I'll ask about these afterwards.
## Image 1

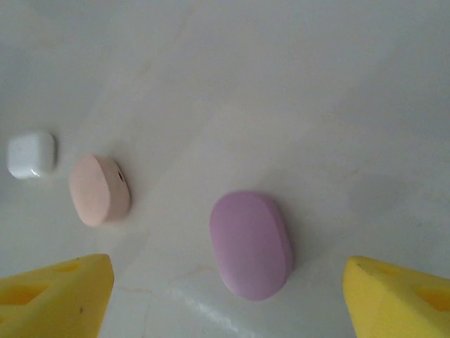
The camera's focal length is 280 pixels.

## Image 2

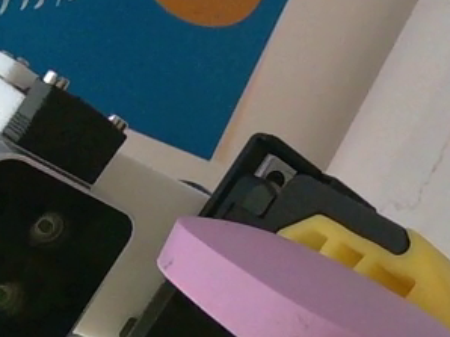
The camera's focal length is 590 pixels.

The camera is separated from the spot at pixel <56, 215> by 5 in.
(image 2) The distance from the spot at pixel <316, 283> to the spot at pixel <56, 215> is 3 in.
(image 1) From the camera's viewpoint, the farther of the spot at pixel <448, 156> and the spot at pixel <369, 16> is the spot at pixel <369, 16>.
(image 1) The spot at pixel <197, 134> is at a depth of 8 in.
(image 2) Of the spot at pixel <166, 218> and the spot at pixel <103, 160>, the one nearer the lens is the spot at pixel <103, 160>.
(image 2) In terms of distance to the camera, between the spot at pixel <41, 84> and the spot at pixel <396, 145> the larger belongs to the spot at pixel <396, 145>.
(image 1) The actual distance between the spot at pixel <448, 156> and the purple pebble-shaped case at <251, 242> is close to 4 in.
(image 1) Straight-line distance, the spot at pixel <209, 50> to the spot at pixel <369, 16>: 4 in.
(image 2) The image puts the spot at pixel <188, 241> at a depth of 4 in.
